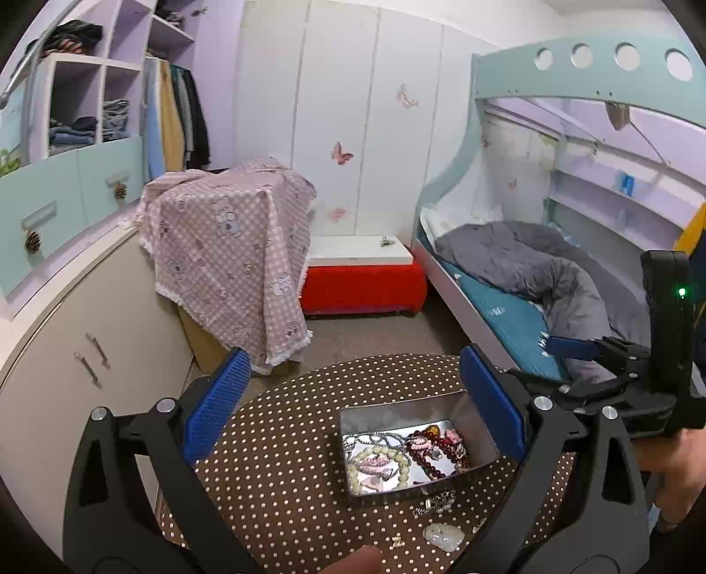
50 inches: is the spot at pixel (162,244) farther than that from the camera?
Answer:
No.
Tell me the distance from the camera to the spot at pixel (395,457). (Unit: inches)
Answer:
9.7 inches.
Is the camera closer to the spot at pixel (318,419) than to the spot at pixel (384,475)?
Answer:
No.
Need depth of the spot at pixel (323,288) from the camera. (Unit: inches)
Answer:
54.7 inches.
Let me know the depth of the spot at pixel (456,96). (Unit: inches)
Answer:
51.3 inches.
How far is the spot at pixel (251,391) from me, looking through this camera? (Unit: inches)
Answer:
40.7 inches.
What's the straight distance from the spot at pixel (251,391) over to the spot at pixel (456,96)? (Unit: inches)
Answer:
75.1 inches.
